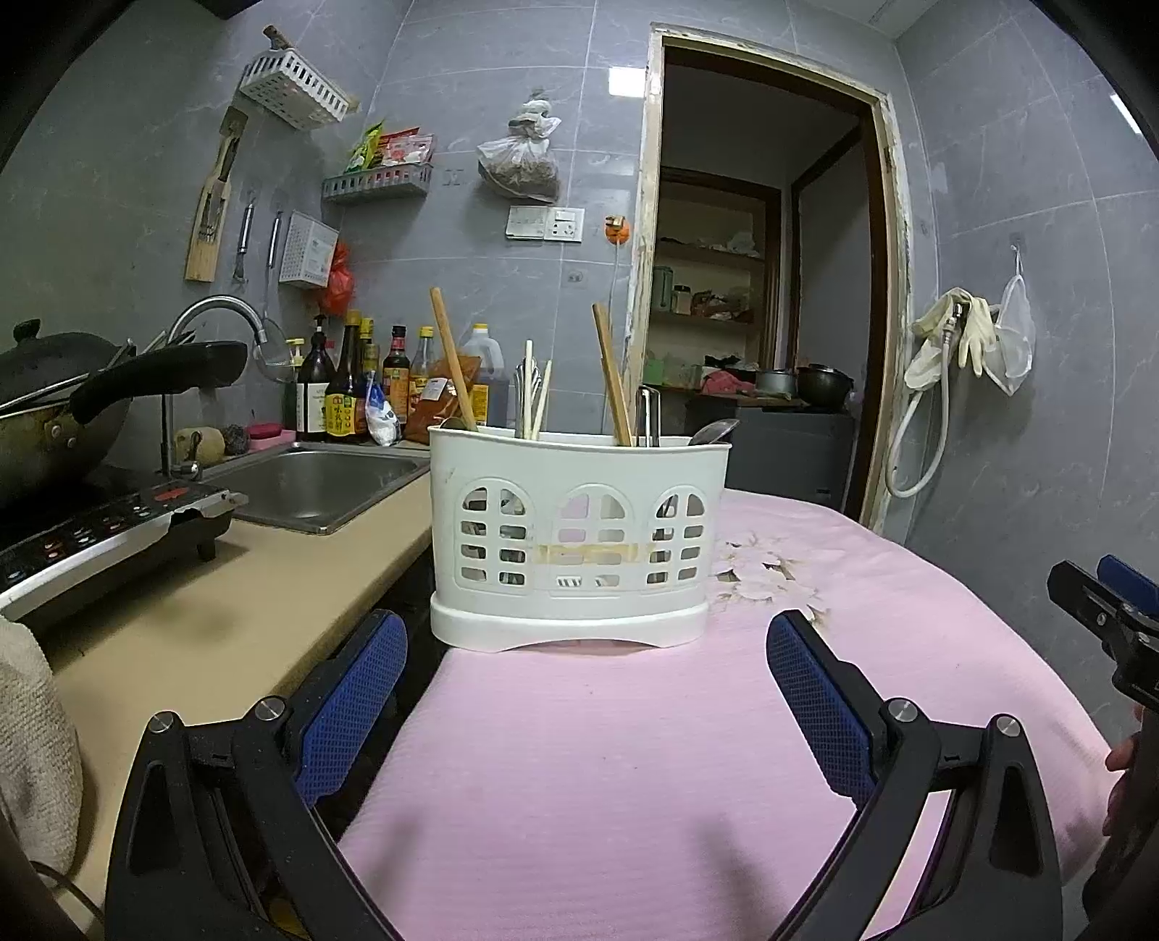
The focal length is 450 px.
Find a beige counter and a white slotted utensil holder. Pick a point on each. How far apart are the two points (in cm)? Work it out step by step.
Beige counter: pixel (240, 601), depth ≈ 23.2 cm
White slotted utensil holder: pixel (576, 540), depth ≈ 24.0 cm
Offset across the image ≈ 23.8 cm
Depth offset = 24.0 - 23.2 = 0.8 cm
Distance = sqrt(offset across the image^2 + depth offset^2) = sqrt(23.8^2 + 0.8^2) = 23.8 cm
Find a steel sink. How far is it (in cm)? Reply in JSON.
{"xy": [319, 482], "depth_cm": 73.0}
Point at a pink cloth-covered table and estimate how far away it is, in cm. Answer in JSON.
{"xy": [653, 761], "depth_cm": 16.7}
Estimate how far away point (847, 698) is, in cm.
6.8
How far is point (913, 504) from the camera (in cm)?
96.9
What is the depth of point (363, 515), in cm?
42.6
